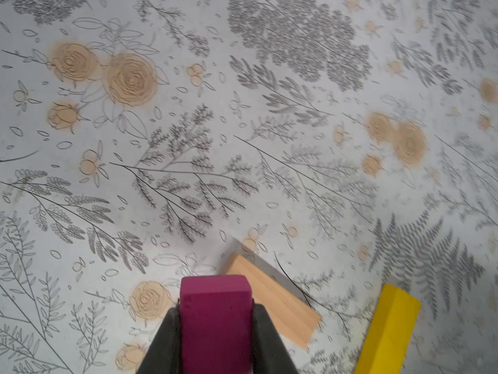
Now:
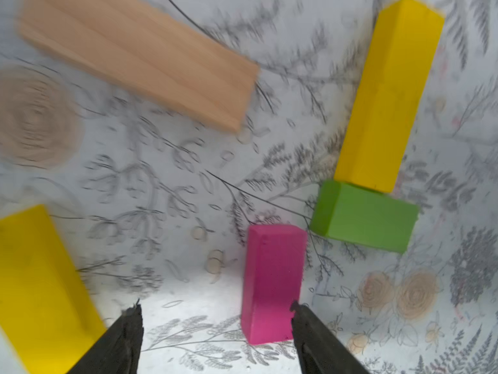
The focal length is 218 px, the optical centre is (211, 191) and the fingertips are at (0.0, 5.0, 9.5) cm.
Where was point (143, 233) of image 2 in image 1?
out of view
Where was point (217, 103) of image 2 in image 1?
[296, 332]
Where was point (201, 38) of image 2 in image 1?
[296, 300]
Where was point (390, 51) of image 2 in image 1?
[390, 316]
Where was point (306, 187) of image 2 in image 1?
out of view
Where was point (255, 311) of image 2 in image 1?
out of view
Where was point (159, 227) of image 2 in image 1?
out of view
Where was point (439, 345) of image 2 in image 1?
out of view
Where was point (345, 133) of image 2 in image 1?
[361, 350]
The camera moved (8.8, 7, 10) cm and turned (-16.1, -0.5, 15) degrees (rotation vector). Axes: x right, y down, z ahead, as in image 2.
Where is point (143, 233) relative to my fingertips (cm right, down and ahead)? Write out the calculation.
Same point in image 1: out of view, so can't triangulate
Estimated depth ≈ 11.2 cm
Right of the camera ≈ -3.5 cm
Down from the camera ≈ 2.0 cm
Offset = (right, down, depth) - fingertips = (-3.5, 2.0, 11.2) - (0.0, 5.0, 9.5) = (-3.5, -3.0, 1.7) cm
Is that point where the fingertips would close? no
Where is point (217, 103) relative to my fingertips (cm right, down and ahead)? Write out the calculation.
Same point in image 1: (296, 332)
Lens distortion: small, but non-square pixels can throw off triangulation
Estimated depth ≈ 9.6 cm
Right of the camera ≈ 0.3 cm
Down from the camera ≈ -3.7 cm
Offset = (right, down, depth) - fingertips = (0.3, -3.7, 9.6) - (0.0, 5.0, 9.5) = (0.3, -8.7, 0.1) cm
Is that point where the fingertips would close? no
